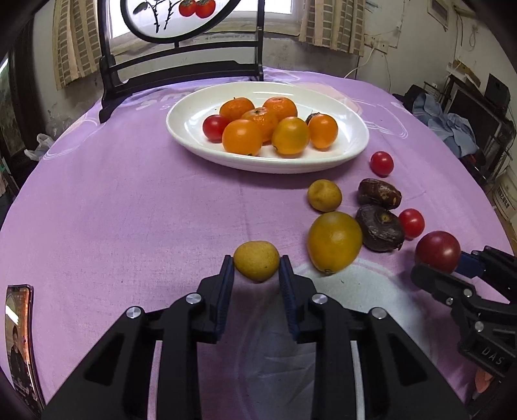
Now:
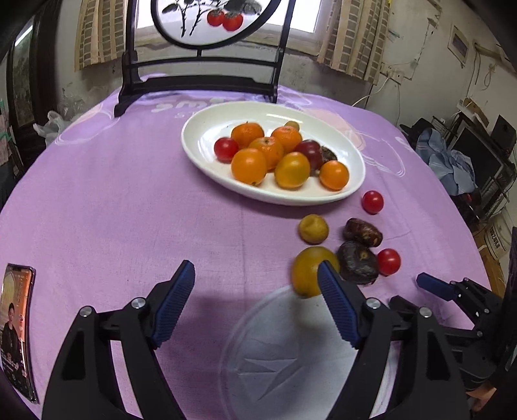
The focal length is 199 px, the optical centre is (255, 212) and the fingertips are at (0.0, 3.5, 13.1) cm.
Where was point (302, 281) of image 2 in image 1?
[322, 255]
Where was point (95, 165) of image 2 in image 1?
[83, 170]
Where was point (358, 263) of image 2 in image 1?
[381, 227]
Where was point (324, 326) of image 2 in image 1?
[352, 306]
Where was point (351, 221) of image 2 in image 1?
[364, 182]
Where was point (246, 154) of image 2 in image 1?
[237, 125]
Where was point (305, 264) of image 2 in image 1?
[322, 234]
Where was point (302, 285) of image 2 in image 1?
[323, 259]
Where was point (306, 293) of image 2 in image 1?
[329, 269]
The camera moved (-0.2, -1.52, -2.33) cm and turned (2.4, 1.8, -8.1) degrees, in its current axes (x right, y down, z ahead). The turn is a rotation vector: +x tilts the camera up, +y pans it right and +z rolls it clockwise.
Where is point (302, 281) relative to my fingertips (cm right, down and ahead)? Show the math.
Same point in image 1: (322, 255)
Lens distortion: too large to triangulate
Estimated depth ≈ 13.7 cm
Right of the camera ≈ 3.4 cm
Down from the camera ≈ 5.0 cm
Offset = (right, down, depth) − fingertips = (3.4, 5.0, 13.7) − (0.0, 3.5, 13.1) = (3.4, 1.5, 0.6) cm
Would the fingertips close on that exact spot? maybe
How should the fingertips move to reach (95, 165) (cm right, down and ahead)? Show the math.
Same point in image 1: (83, 170)
Lens distortion: too large to triangulate
Estimated depth ≈ 20.7 cm
Right of the camera ≈ -22.6 cm
Down from the camera ≈ -6.6 cm
Offset = (right, down, depth) − fingertips = (-22.6, -6.6, 20.7) − (0.0, 3.5, 13.1) = (-22.6, -10.1, 7.6) cm
Would the fingertips close on that exact spot? no
